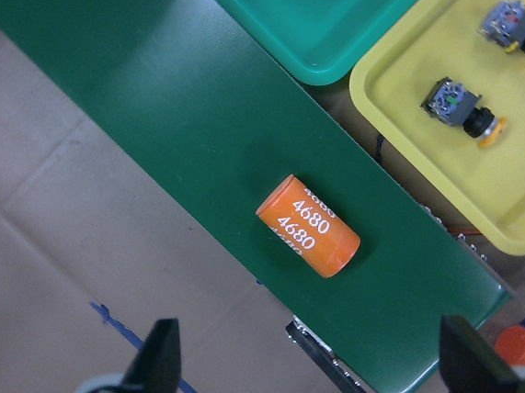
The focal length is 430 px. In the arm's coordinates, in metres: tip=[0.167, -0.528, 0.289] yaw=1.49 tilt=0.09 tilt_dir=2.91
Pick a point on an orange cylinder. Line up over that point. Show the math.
Orange cylinder: pixel (305, 223)
Where the gripper would land: (288, 242)
Offset right in the picture ≈ 0.014 m
Offset up in the picture ≈ 0.015 m
Picture right, in the arm's axes = (cos(yaw), sin(yaw)) = (cos(1.49), sin(1.49)) = (0.081, 0.997)
Picture up, in the arm's axes = (-sin(yaw), cos(yaw)) = (-0.997, 0.081)
Move = offset right · picture right + offset up · picture up = 0.014 · (0.081, 0.997) + 0.015 · (-0.997, 0.081) = (-0.014, 0.015) m
Target = tip + move = (0.167, -0.528) + (-0.014, 0.015) = (0.153, -0.513) m
Distance to move = √((-0.014)² + 0.015²) = 0.021 m
Lined up already (within 0.02 m)? 0.021 ≥ 0.02, so no
